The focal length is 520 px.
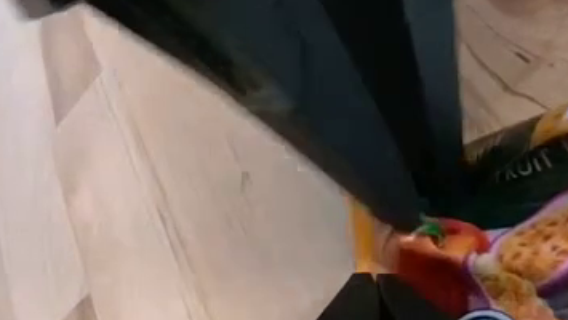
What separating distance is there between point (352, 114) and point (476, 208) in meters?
0.029

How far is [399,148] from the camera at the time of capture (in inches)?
3.91

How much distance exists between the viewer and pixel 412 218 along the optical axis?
0.103 m

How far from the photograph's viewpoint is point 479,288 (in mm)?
86

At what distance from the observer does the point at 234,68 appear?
0.087 m

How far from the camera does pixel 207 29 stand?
0.080m

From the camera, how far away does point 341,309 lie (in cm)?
8.3

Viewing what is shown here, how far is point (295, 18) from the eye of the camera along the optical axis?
0.087 metres

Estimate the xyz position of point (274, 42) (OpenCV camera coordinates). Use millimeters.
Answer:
(-1, -19, 86)

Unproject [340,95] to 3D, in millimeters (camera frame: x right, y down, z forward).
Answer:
(10, -11, 94)

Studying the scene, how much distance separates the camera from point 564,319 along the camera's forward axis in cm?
7.6

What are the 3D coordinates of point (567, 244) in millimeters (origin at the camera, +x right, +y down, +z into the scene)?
(46, 13, 78)

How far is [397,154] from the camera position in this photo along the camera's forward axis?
0.321 ft
